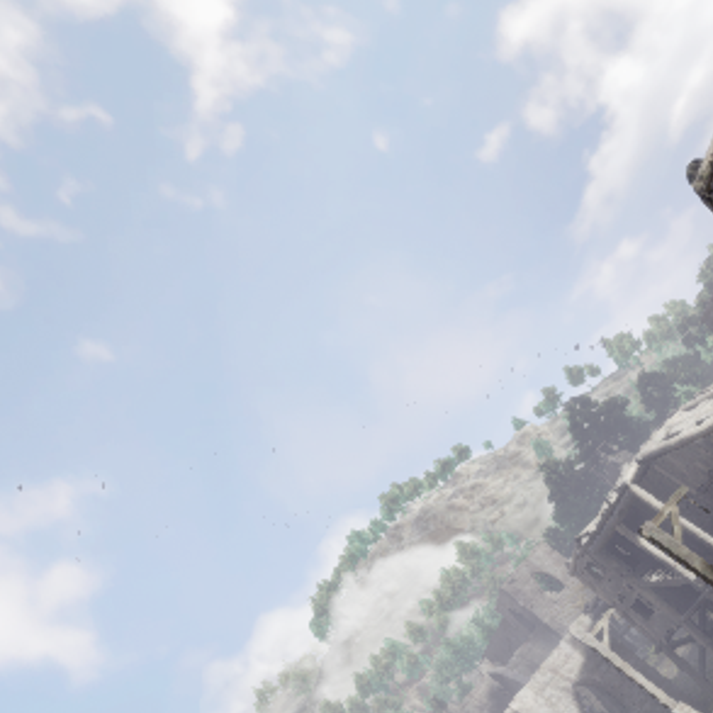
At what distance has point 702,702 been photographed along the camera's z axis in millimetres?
36255

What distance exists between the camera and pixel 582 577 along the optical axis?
1439 inches

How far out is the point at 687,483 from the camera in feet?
108

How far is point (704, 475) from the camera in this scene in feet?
106

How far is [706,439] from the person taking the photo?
31.7m

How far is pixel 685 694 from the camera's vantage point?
36.2 meters

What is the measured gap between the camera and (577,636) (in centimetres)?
3855

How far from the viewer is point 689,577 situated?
31.8 meters
